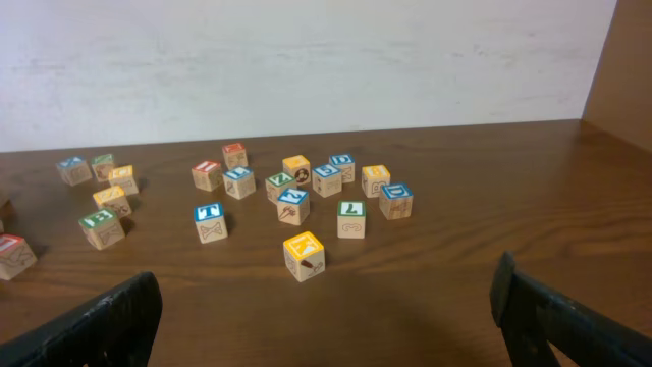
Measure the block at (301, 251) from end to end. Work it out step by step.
Actual size ≈ 4.2 cm
Endpoints: (294, 236), (314, 275)
Size in the image = sqrt((314 - 294)^2 + (275 - 236)^2) = 44 px
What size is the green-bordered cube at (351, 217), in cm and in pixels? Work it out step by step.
Actual size ≈ 4.0 cm
Endpoints: (351, 201), (351, 238)
Size in the image = 238 - 201 = 37 px
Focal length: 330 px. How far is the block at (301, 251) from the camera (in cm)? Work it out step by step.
Distance from the camera = focal length * actual size / size in the image = 330 * 4.2 / 44 = 31.5 cm
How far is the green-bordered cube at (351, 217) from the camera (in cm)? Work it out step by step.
Distance from the camera = focal length * actual size / size in the image = 330 * 4.0 / 37 = 35.7 cm
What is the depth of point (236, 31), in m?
0.527
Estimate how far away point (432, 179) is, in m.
0.465
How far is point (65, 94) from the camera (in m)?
0.551
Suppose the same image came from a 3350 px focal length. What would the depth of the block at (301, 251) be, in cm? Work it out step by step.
Distance from the camera = focal length * actual size / size in the image = 3350 * 4.2 / 44 = 319.8 cm
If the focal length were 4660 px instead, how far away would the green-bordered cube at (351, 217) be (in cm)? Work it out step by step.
Distance from the camera = focal length * actual size / size in the image = 4660 * 4.0 / 37 = 503.8 cm
